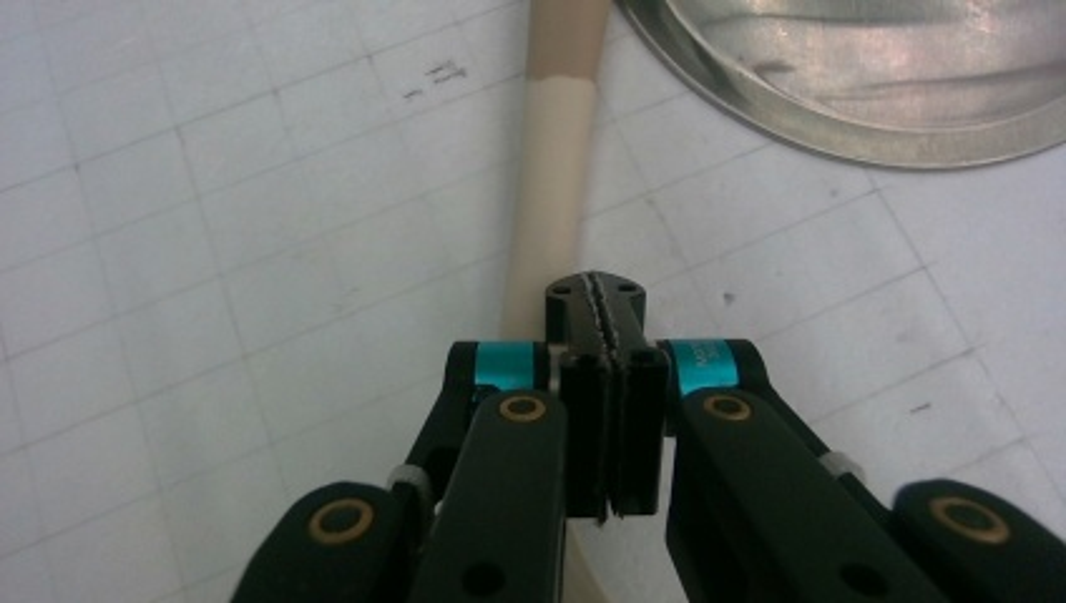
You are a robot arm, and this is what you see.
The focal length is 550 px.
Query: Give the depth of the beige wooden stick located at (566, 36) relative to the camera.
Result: About 4.7 inches
